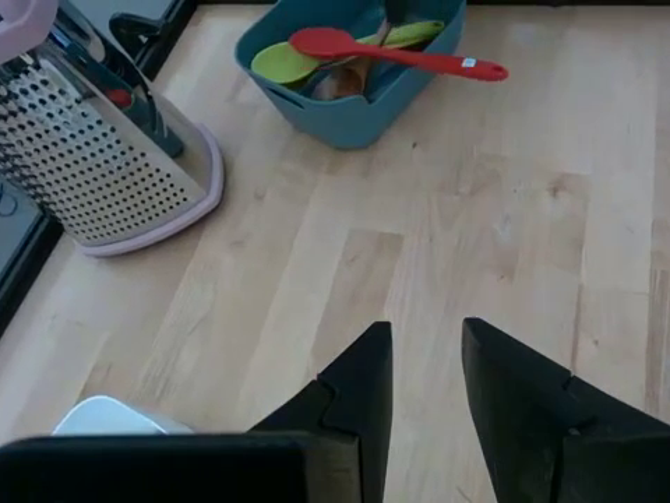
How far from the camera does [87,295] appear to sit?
445mm

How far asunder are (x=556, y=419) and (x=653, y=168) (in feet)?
1.223

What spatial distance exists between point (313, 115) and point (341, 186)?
0.067 m

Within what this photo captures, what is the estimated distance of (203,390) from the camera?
36.9cm

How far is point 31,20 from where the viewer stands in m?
0.278

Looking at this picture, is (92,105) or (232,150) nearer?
(92,105)

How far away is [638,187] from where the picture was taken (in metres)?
0.336

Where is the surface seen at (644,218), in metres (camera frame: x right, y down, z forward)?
(0.238, -0.025, 0.324)

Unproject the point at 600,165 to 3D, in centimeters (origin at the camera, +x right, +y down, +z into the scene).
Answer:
(22.0, -7.1, 35.4)

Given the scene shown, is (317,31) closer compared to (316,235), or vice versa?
(316,235)

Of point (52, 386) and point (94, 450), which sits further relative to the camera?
point (52, 386)

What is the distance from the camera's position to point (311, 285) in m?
0.382

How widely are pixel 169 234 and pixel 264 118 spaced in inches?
6.17

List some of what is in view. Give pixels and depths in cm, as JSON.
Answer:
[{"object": "teal bin", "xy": [348, 102], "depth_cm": 37.1}, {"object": "red spoon", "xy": [398, 52], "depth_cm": 39.3}]

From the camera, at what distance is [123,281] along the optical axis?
44.0cm

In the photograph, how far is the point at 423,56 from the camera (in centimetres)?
37.9

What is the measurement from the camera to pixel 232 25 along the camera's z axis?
57.0cm

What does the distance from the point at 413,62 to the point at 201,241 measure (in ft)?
0.821
